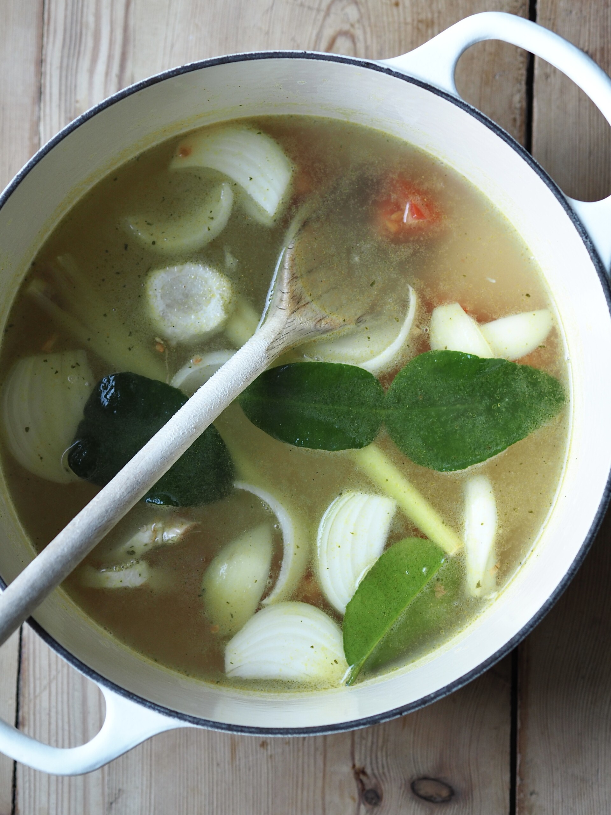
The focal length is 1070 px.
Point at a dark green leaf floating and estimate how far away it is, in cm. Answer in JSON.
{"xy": [410, 409], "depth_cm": 41.8}
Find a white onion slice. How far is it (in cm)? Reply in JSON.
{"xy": [481, 535], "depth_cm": 42.3}
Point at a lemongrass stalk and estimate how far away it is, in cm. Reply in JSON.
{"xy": [99, 341], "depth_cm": 42.4}
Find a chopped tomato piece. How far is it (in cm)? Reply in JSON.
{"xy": [405, 210], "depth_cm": 43.2}
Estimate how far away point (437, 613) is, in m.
0.42
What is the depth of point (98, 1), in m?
0.44
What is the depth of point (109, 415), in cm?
41.8
